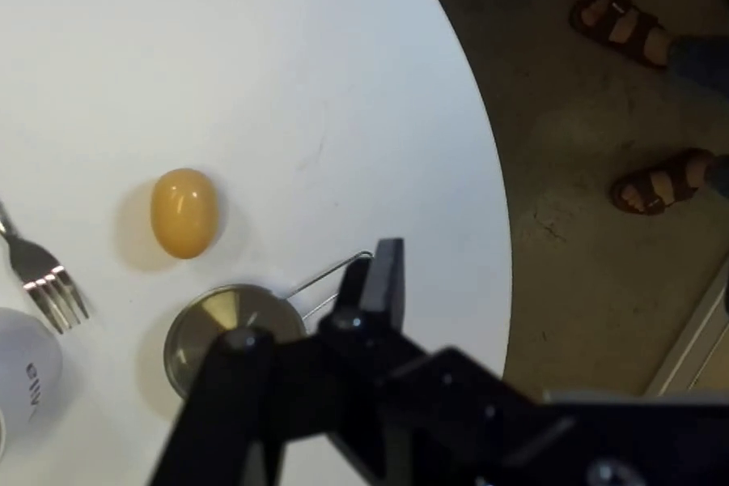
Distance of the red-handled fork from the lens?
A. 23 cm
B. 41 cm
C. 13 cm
B
